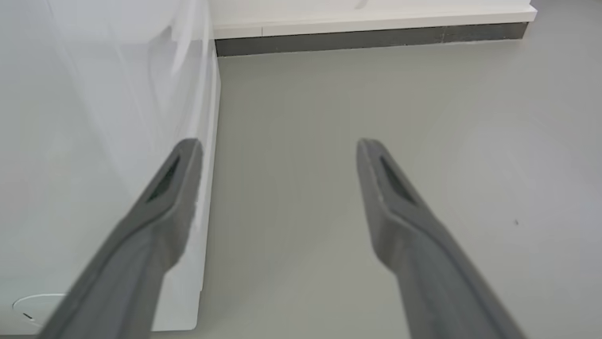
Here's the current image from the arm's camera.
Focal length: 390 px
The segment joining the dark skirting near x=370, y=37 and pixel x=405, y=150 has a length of twelve inches.
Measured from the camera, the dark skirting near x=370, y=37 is thirty-three inches away.
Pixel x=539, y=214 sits twenty-three inches from the camera.
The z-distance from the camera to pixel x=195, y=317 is seventeen inches.
